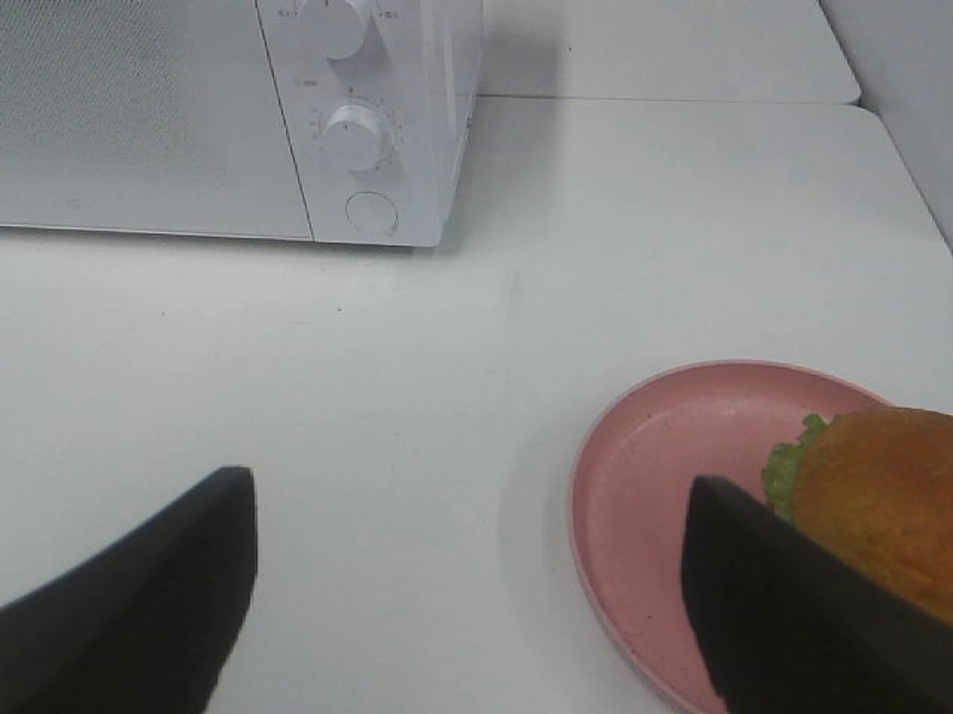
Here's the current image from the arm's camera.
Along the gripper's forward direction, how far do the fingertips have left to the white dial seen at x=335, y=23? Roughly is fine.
34 cm.
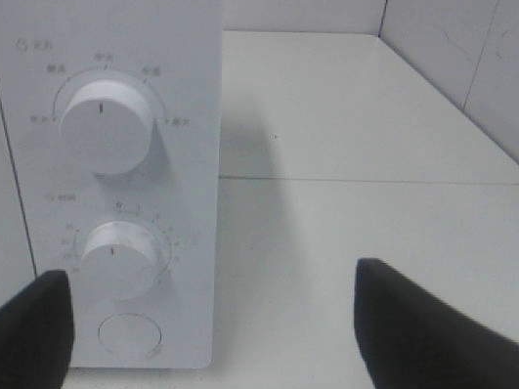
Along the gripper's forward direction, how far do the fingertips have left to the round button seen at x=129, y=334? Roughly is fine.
13 cm.
